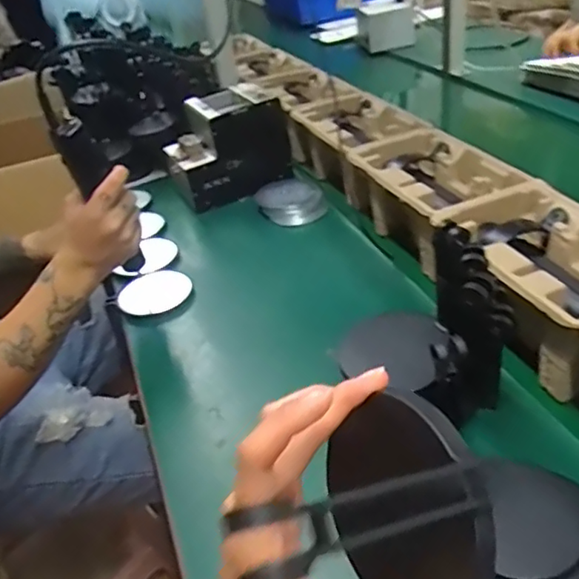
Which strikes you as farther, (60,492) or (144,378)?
(60,492)

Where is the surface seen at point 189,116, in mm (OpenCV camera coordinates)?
(-170, -295, 1011)

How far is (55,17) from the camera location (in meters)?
1.402

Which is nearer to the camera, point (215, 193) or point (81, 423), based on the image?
point (81, 423)

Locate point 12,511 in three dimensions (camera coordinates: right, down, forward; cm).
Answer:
(-38.2, 30.7, 81.8)

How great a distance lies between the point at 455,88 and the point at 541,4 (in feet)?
3.197

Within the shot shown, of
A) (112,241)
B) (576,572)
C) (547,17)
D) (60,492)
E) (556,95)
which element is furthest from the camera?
(547,17)

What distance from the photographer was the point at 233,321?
0.738 m

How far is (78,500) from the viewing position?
33.03 inches

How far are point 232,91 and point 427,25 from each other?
809 mm

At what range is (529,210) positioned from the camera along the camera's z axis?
67.5 centimetres

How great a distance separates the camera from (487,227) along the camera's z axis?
2.092 ft

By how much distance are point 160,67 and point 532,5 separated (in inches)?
62.88

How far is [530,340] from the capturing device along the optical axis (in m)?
0.562

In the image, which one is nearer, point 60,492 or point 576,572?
point 576,572

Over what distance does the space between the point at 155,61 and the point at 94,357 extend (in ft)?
1.785

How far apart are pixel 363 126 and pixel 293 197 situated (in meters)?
0.177

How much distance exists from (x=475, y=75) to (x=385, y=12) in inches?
13.69

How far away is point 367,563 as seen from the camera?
0.839 feet

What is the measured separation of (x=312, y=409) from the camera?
0.794 ft

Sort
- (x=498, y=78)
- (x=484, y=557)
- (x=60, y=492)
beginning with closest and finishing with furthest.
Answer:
(x=484, y=557) → (x=60, y=492) → (x=498, y=78)

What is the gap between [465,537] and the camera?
0.224 meters

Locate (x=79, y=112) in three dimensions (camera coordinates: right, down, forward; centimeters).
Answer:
(-40.1, -33.7, 113.3)
